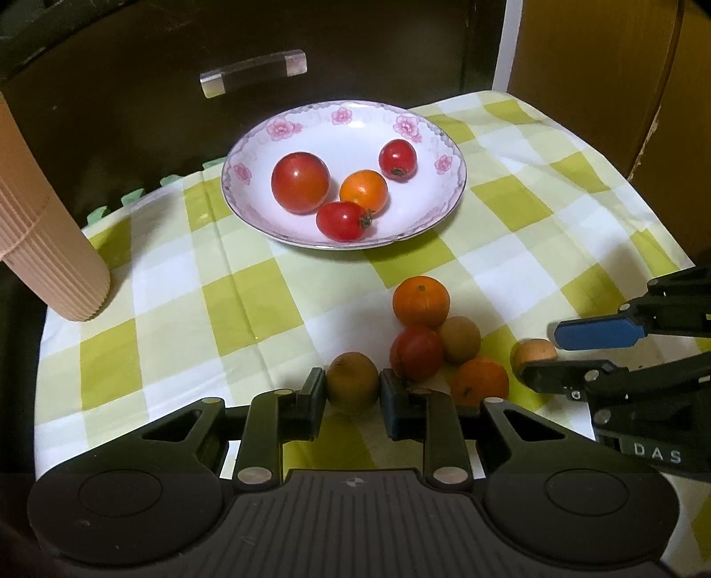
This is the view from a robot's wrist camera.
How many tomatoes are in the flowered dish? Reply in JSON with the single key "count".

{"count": 4}

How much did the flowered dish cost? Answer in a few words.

Can't tell from the photo.

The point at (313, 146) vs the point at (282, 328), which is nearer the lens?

The point at (282, 328).

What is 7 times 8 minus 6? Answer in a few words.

It is 50.

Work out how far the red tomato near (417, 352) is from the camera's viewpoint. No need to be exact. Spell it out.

Seventeen centimetres.

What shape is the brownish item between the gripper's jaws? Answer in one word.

Round

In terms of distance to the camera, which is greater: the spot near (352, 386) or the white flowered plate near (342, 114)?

The white flowered plate.

